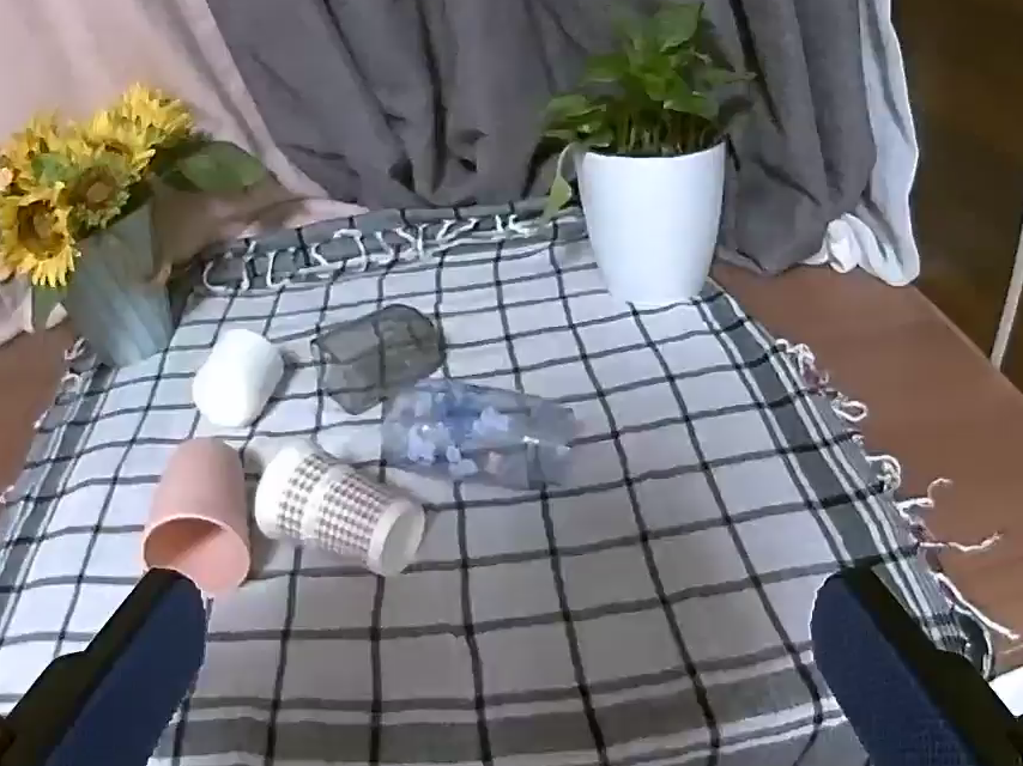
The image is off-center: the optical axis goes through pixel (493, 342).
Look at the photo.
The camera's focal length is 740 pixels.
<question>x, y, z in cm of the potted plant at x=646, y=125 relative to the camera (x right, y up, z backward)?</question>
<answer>(12.3, 21.0, -62.4)</answer>
